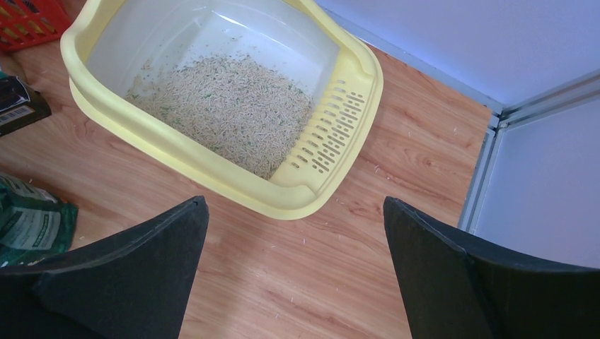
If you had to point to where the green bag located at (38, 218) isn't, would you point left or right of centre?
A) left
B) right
B
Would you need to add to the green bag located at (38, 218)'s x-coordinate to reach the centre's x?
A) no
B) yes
B
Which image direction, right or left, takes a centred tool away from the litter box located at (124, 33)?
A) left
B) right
B
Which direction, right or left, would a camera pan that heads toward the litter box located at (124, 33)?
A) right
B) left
B
